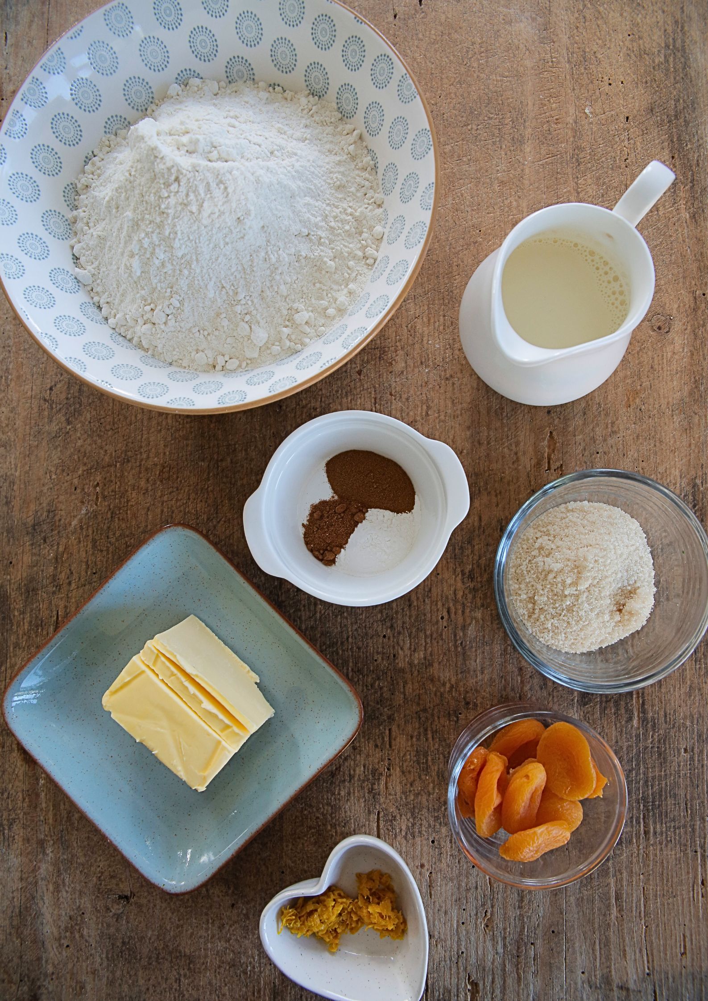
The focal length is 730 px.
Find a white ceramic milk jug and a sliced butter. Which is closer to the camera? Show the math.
White ceramic milk jug: pixel (582, 358), depth: about 32.4 cm
Sliced butter: pixel (165, 725), depth: about 37.8 cm
Comparison: 32.4 < 37.8
Closer to the camera: white ceramic milk jug
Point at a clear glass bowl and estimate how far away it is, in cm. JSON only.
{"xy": [582, 837], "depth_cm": 39.8}
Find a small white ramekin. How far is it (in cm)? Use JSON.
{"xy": [297, 496], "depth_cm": 39.9}
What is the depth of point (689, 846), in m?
0.42
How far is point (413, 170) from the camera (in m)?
0.34
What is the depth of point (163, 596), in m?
0.41
